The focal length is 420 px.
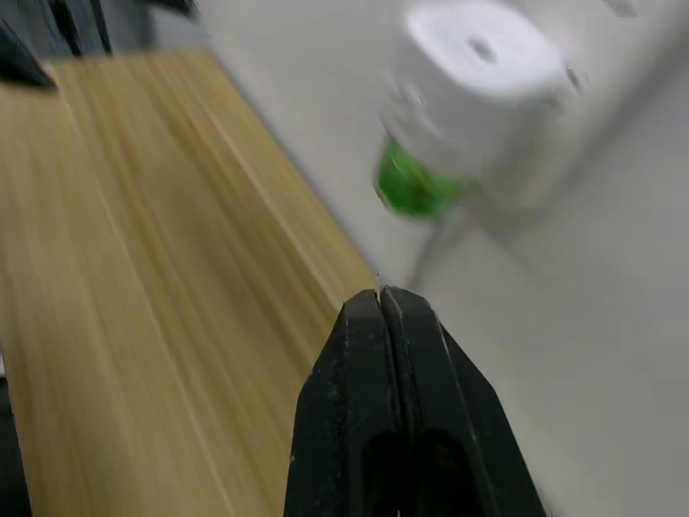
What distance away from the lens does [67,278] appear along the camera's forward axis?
0.34 meters

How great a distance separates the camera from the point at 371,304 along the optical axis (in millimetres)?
85

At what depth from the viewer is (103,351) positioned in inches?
12.04

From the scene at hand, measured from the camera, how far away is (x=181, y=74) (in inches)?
21.52

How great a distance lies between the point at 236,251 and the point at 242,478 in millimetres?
187

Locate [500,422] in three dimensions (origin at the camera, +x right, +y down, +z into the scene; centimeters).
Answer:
(2.3, 2.5, 6.3)

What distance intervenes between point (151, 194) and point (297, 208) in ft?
0.47

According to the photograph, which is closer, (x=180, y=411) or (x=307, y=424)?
(x=307, y=424)

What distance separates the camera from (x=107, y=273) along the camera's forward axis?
1.130 feet

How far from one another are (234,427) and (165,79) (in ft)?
1.50

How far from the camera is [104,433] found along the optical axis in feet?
0.89

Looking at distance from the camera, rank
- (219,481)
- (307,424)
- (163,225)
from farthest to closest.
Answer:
1. (163,225)
2. (219,481)
3. (307,424)

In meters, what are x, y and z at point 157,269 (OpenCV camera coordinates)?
(-0.161, 0.010, 0.352)

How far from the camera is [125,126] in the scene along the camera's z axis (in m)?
0.46

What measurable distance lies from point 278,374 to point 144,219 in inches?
7.75

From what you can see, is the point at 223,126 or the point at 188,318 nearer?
the point at 188,318

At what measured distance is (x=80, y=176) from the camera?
0.41 metres

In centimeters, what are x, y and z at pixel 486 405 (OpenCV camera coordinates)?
(2.2, 2.3, 6.5)

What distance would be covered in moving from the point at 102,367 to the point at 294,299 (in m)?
0.15

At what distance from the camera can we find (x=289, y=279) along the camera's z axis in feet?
1.20

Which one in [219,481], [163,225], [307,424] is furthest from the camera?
[163,225]

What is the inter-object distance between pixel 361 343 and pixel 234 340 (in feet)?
0.89

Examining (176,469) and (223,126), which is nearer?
(176,469)
